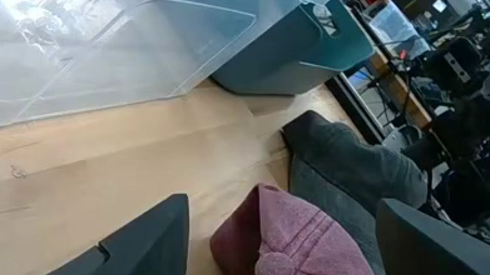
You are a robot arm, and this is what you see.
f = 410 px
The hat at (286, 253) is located 91mm from the end effector's fingertips.
